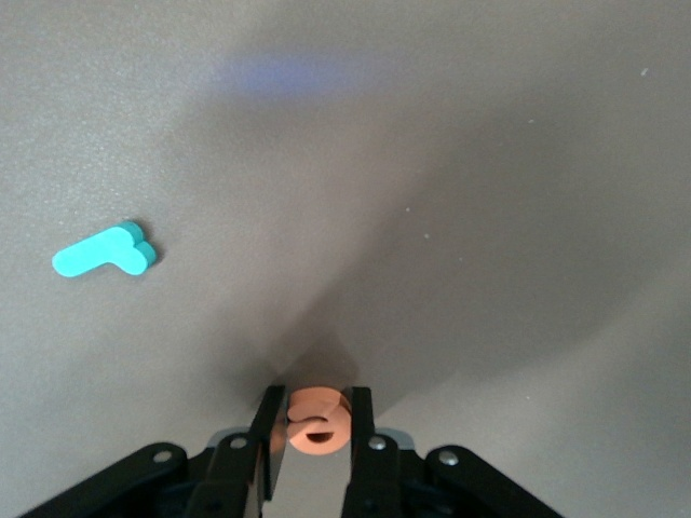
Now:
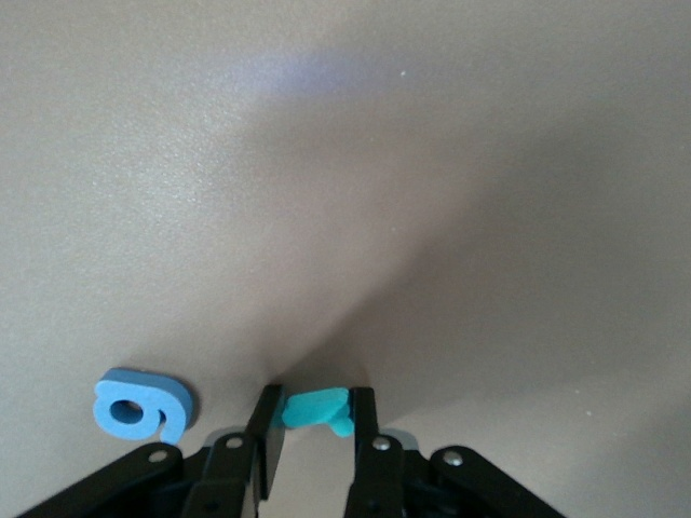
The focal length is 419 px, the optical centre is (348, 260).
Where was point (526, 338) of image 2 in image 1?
[334, 146]
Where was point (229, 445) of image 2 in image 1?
on the gripper
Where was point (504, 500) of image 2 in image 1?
on the gripper
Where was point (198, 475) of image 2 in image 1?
on the gripper
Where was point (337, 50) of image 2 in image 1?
out of view
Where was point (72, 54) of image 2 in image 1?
out of view
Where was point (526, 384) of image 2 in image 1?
[346, 206]
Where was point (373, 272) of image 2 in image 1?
[127, 72]
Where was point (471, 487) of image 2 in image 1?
on the gripper
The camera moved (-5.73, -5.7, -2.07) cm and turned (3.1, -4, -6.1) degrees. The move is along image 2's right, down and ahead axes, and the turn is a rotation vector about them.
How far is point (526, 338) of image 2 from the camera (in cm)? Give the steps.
Match in image 1: (334, 146)
Lens distortion: small
With the camera's turn undone = (334, 146) rotated by (-3.1, 4, 6.1) degrees = (374, 171)
Shift in y = 171 − 338 = -167 px
Pixels from centre = 171 − 260 = -89 px
Depth = (focal length × move down − pixels from centre × move ahead) ÷ shift = (419 × (-5.7) − (-89) × (-2.07)) ÷ (-167) = (-2388.3 − 184.23) ÷ (-167) = -2572.53 ÷ (-167) = 15.4 cm
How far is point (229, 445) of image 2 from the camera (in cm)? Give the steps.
Match in image 1: it moves with the camera, so can't triangulate
Depth ≈ 11.6 cm
